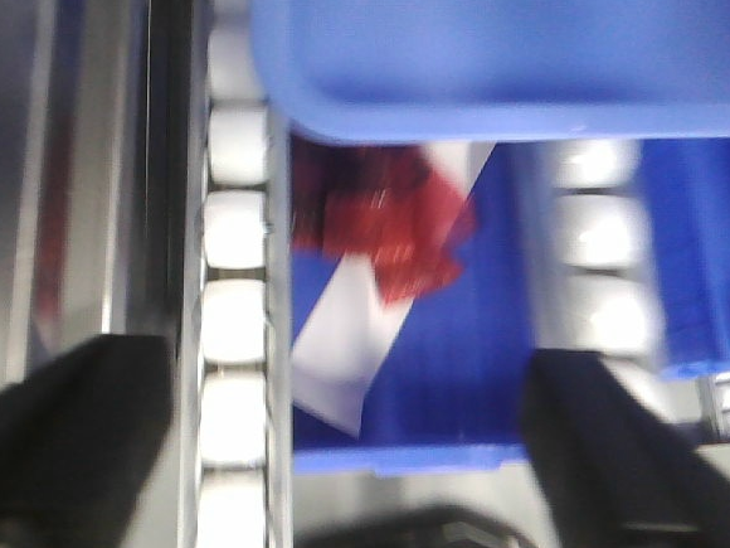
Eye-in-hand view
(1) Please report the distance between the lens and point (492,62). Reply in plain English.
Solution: 0.245 m from the camera.
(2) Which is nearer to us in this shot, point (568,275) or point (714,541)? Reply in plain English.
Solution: Point (714,541) is in front.
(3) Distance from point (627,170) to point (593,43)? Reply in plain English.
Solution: ~0.066 m
